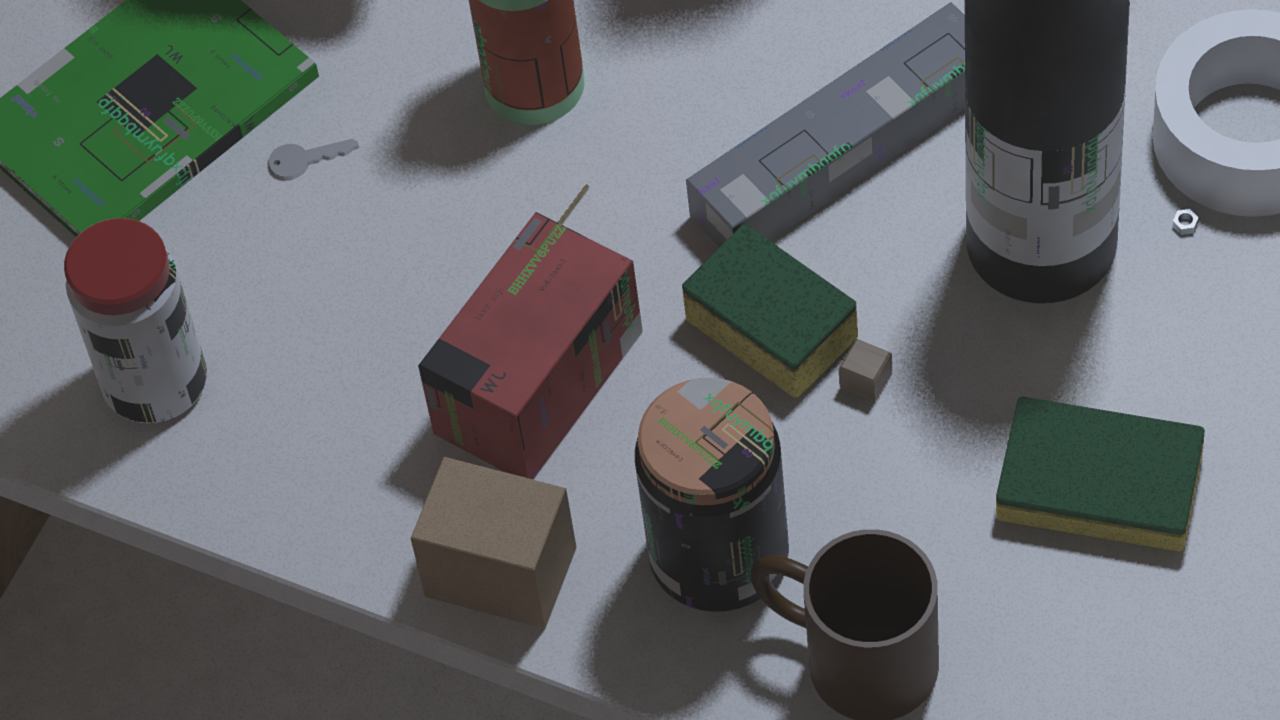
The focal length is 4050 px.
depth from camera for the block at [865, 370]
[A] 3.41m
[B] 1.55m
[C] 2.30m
[C]
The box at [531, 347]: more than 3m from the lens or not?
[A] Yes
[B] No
[B]
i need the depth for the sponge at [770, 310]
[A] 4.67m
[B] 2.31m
[B]
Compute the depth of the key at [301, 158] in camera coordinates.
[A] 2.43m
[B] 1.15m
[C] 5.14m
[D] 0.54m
[A]
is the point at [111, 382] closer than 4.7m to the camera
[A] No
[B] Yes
[B]
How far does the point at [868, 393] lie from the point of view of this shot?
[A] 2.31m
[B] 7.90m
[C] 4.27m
[A]
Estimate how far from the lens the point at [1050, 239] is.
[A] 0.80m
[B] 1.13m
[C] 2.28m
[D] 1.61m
[C]
